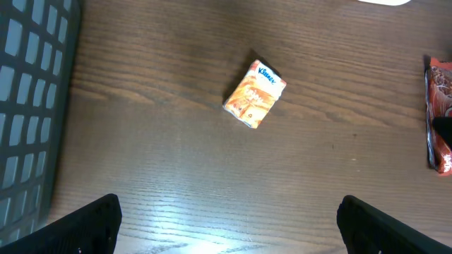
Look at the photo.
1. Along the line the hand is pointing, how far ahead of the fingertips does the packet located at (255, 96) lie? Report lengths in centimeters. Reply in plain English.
Along the tool axis, the packet located at (255, 96) sits beyond the tool tip by 20.6 cm.
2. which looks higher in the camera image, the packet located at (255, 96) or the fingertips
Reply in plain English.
The packet located at (255, 96) is higher in the camera image.
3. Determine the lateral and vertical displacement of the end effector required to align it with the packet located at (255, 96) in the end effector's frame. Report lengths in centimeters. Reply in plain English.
In the tool frame, pointing the fingers straight at the packet located at (255, 96) calls for a shift of 3.4 cm right and 2.0 cm down.
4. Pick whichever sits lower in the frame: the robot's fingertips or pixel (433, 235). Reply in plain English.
In the frame, pixel (433, 235) appears lower than the robot's fingertips.
